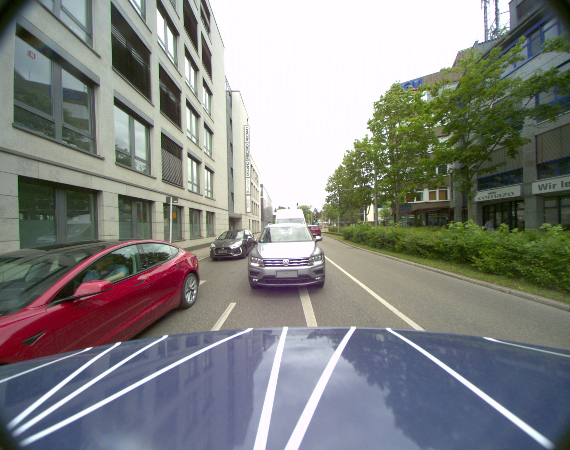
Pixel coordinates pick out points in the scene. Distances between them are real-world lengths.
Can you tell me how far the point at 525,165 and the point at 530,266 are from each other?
13700mm

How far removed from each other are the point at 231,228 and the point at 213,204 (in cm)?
763

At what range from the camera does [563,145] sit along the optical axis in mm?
11082

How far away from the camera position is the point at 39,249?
5.14m

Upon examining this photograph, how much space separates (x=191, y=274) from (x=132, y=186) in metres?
6.32

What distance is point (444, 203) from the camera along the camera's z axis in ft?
86.1

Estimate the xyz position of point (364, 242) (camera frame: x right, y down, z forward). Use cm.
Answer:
(551, 105, 1398)

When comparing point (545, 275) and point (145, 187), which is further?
point (145, 187)

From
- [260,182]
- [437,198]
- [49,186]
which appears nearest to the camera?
[49,186]

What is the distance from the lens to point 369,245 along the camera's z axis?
1334cm

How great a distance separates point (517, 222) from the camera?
1667 centimetres

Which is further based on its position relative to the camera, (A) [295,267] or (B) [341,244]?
(B) [341,244]

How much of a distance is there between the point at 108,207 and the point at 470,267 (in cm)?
1226

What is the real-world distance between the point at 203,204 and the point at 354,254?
1115cm

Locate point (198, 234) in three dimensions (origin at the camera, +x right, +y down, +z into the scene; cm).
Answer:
(-643, 52, 1461)

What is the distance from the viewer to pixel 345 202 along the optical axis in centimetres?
4033

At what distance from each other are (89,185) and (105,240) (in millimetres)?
1798

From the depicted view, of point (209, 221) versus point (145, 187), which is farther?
point (209, 221)

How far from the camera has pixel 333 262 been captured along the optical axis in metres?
9.02

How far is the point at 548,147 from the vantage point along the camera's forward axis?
11674mm

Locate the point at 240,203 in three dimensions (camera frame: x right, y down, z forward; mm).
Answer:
(-6494, -3326, 28167)

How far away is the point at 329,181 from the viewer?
43264 mm

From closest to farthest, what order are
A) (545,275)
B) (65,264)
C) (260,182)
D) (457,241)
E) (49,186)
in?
(65,264)
(545,275)
(49,186)
(457,241)
(260,182)
